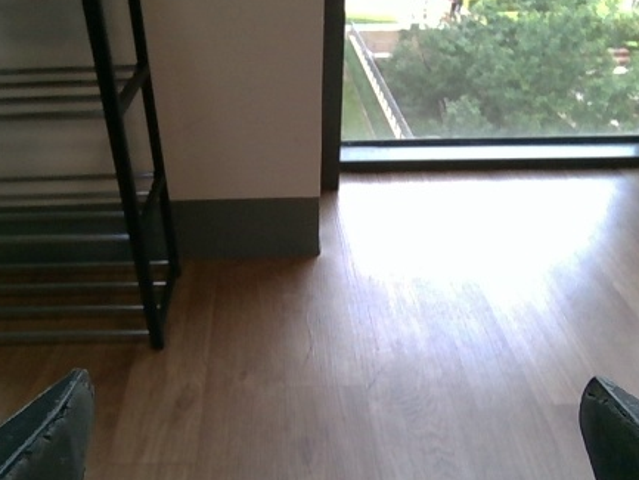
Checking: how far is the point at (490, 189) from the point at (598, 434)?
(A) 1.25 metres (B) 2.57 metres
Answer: (A)
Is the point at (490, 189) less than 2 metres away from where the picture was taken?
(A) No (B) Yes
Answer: (B)
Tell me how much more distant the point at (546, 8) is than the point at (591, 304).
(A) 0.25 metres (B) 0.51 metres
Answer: (A)
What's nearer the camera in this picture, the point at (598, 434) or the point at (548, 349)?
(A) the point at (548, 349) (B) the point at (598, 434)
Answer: (B)
